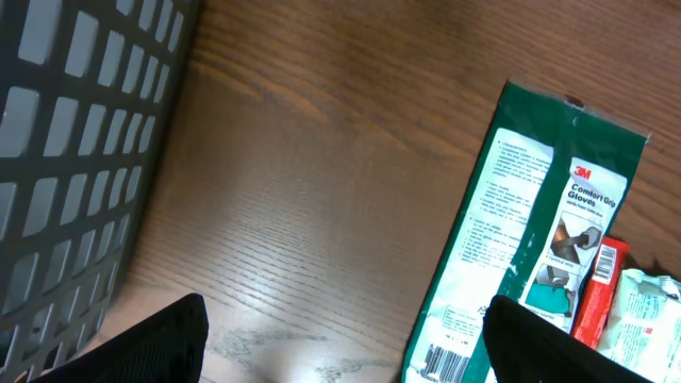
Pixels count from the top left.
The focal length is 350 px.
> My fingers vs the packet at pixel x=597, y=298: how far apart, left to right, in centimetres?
right by 22.5 centimetres
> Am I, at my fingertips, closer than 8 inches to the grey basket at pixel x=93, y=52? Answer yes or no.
yes
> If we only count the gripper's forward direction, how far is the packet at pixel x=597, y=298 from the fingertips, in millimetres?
160 millimetres
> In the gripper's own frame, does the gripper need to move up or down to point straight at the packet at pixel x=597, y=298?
down
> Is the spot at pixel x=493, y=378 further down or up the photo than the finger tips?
down
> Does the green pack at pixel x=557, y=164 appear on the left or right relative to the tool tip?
right
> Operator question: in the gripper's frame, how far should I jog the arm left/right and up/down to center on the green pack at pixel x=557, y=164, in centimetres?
right by 18.1 centimetres, then down by 3.5 centimetres
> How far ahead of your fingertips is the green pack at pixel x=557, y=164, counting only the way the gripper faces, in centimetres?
20.1 centimetres
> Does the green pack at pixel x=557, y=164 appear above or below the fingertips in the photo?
above
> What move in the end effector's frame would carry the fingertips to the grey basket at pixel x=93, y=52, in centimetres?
left by 11.1 centimetres, then up by 6.1 centimetres, then forward by 9.3 centimetres
